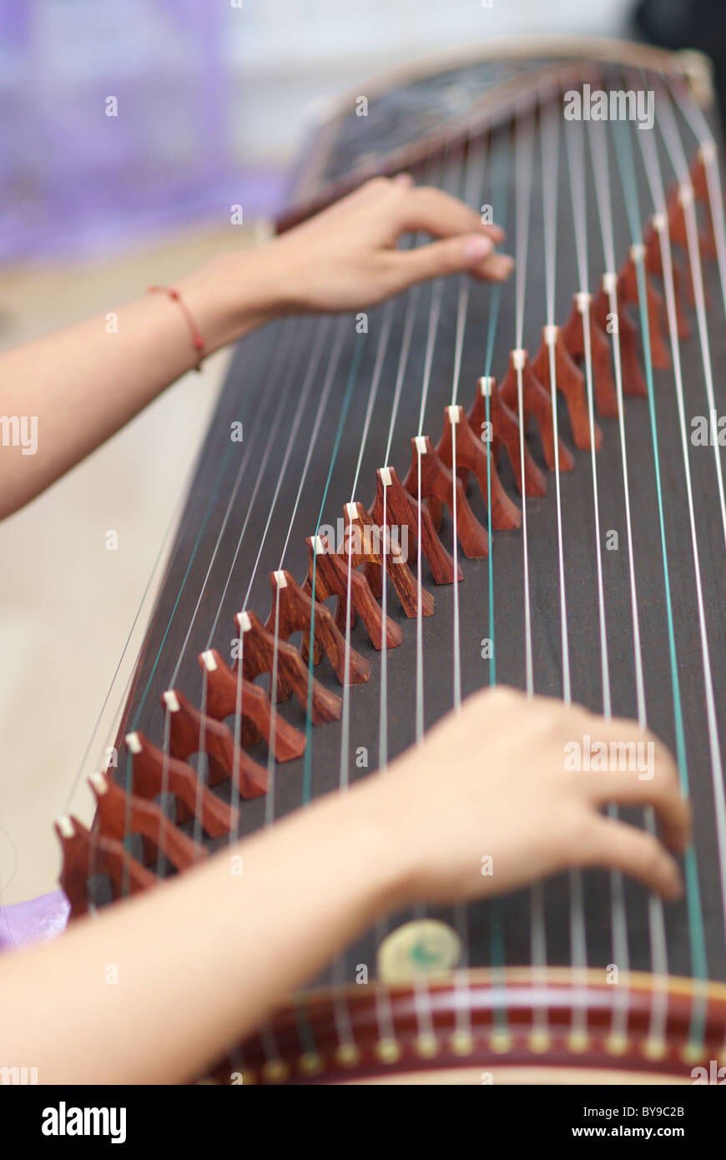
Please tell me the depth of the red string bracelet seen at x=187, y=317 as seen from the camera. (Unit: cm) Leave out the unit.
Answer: 105
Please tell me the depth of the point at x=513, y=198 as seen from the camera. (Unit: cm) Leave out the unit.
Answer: 127
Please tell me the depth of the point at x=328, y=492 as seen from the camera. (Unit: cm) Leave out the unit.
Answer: 99
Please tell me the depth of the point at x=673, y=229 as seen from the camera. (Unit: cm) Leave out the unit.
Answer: 112
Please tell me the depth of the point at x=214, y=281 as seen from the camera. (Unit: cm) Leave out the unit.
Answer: 107
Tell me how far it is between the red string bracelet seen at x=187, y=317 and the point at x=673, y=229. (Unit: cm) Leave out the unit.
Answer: 32
